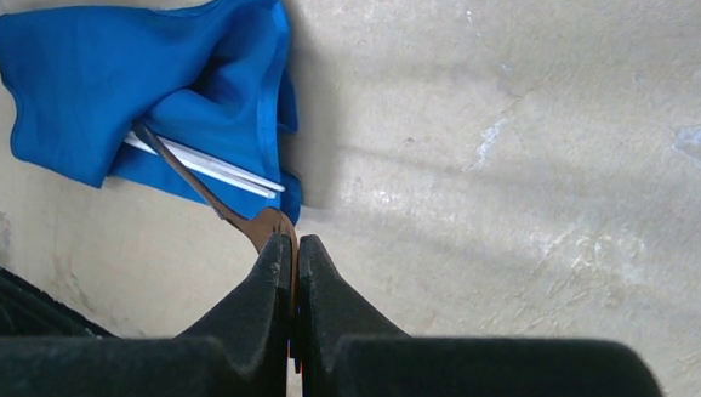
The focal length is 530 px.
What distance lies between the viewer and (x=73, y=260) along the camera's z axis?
42.9 centimetres

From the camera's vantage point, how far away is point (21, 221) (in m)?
0.46

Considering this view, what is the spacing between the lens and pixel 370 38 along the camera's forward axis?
0.24 meters

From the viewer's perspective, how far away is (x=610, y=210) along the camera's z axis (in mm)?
219

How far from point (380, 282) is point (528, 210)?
8.7 cm

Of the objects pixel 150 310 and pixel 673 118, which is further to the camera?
pixel 150 310

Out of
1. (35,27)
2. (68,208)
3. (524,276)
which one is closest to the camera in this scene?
(524,276)

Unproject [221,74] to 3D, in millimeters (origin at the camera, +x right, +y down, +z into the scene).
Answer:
(-67, -64, 266)

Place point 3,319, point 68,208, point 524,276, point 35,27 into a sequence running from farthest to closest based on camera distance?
point 3,319 → point 68,208 → point 35,27 → point 524,276

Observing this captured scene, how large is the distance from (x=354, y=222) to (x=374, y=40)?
0.09m

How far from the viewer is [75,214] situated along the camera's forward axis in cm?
40.7

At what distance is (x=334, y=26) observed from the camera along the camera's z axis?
251 mm

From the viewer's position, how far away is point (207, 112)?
0.840 feet

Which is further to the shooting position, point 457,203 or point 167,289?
point 167,289

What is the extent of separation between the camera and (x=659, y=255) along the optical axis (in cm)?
21.6

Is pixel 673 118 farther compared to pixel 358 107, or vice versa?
pixel 358 107

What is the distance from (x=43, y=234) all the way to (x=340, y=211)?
314 mm

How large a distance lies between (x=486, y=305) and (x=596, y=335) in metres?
0.05

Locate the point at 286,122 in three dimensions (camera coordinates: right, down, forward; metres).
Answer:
(-0.033, -0.040, 0.270)

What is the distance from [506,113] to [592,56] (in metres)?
0.04

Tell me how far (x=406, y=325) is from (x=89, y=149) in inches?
8.89

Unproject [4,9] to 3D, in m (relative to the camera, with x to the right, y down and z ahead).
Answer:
(-0.265, -0.145, 0.374)

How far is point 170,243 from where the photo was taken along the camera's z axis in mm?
359
